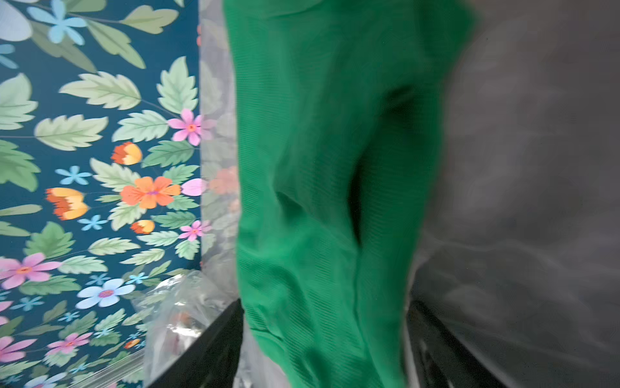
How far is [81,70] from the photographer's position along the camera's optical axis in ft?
0.780

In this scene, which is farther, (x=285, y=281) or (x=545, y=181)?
(x=285, y=281)

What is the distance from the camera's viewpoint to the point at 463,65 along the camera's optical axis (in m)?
0.075

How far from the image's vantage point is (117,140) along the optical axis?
299 millimetres

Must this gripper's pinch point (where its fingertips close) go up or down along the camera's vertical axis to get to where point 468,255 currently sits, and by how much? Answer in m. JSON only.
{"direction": "up", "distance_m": 0.027}

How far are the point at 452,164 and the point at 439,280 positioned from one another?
4.6 cm

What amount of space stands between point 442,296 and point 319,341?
7.7 centimetres

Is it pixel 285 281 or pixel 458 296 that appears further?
pixel 285 281

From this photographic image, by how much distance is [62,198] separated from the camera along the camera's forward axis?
0.304m

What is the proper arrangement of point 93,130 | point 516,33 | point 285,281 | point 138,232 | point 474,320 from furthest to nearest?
point 138,232
point 93,130
point 285,281
point 474,320
point 516,33

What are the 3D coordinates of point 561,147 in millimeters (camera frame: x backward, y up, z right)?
(-61, 11, 69)

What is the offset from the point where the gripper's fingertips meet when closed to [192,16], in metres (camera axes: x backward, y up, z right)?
(-0.166, 0.245, -0.150)

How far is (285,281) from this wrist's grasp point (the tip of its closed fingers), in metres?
0.052

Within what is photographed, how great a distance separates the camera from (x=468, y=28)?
72mm

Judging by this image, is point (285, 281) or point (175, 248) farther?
point (175, 248)

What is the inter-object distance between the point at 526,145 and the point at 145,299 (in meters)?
0.733

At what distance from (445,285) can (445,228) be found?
2.3cm

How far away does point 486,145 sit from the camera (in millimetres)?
73

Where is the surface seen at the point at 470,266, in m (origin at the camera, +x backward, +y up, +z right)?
(-0.083, -0.027, 0.059)

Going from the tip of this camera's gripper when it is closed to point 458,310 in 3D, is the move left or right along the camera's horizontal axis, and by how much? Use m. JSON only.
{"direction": "right", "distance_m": 0.057}

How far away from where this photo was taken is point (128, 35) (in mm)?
241

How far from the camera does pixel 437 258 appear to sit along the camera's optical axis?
0.092 meters

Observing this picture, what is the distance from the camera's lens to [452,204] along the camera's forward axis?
84 mm

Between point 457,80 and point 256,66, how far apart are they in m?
0.111

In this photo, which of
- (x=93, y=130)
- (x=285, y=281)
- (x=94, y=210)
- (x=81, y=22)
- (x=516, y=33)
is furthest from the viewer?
(x=94, y=210)

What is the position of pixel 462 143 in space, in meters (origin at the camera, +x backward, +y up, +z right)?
(-0.079, 0.016, 0.053)

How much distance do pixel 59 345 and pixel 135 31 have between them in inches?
25.61
